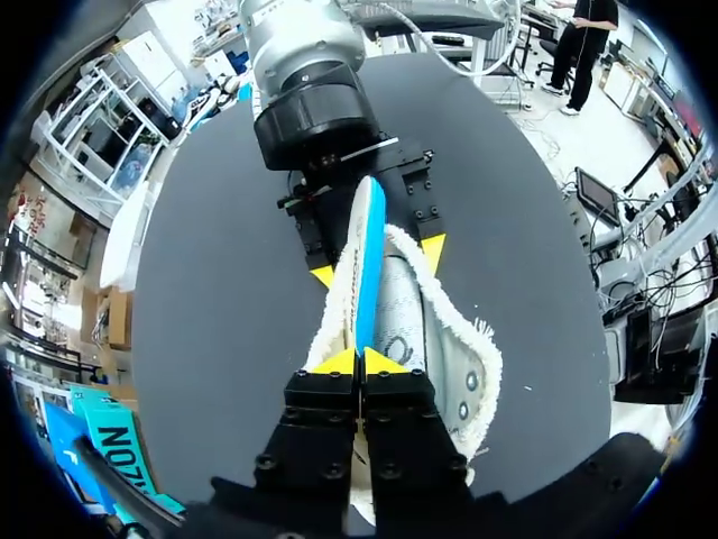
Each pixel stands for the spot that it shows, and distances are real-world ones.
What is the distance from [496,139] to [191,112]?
1309 mm

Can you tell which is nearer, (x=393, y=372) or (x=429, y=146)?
(x=393, y=372)

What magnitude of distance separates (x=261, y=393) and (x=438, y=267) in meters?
0.210

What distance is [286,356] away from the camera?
205 millimetres

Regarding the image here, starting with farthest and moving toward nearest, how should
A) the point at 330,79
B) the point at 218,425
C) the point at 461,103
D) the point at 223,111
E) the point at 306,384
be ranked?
the point at 223,111, the point at 461,103, the point at 218,425, the point at 330,79, the point at 306,384

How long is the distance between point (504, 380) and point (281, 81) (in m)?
0.306

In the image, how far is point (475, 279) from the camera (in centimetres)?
19.5

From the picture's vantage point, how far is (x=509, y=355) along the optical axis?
166mm

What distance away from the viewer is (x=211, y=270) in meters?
0.259

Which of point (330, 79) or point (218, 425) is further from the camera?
point (218, 425)

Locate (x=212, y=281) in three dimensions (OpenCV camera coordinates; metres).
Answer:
(-0.185, 0.021, 0.253)

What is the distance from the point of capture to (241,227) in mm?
270

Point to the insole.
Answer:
(366, 257)

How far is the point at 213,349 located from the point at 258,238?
142 mm

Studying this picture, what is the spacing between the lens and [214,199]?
0.999 feet

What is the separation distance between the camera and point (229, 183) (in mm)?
308

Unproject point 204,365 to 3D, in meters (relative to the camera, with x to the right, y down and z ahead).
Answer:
(-0.186, 0.120, 0.218)

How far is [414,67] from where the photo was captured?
333mm
